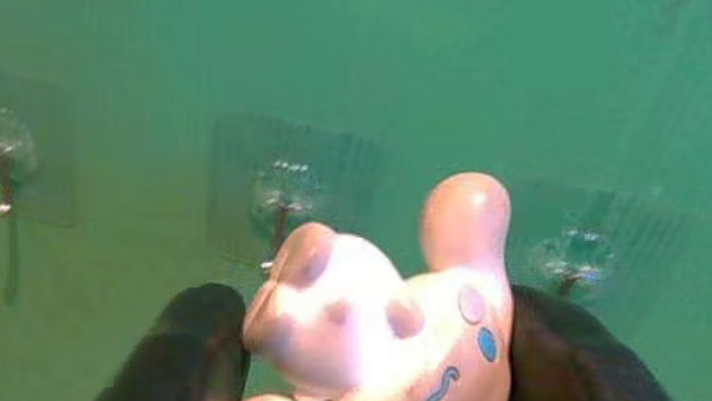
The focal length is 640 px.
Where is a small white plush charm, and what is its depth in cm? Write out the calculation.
Location: (394, 364)
Edge pixels: (247, 311), (508, 349)
Span in the image = sqrt((508 - 247)^2 + (349 - 311)^2) = 264 px
Actual span ≈ 3.6 cm
Depth = focal length * actual span / span in the image = 640 * 3.6 / 264 = 8.7 cm
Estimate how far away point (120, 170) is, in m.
0.221
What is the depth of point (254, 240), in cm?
22.6
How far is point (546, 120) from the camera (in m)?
0.181
